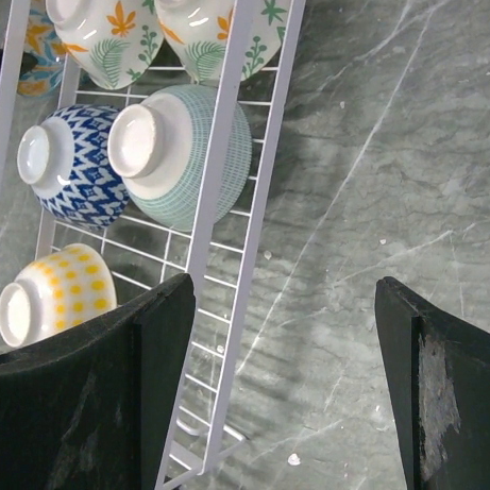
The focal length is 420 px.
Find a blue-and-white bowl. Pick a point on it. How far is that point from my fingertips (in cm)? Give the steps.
Where the fingertips would meet: pixel (291, 279), depth ≈ 14.9 cm
Blue-and-white bowl: pixel (64, 165), depth ≈ 33.3 cm
Forward = object depth − fingertip depth = 33.3 − 14.9 = 18.4 cm
Right of the fingertips ≈ -18.7 cm
Down from the fingertips ≈ -7.0 cm
Total distance = √(forward² + right² + down²) = √(18.4² + (-18.7)² + (-7.0)²) = 27.2 cm
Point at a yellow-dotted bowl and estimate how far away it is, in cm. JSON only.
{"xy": [64, 288], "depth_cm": 34.2}
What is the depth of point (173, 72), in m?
0.406
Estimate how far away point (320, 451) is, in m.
0.308
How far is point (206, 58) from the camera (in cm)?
29.2
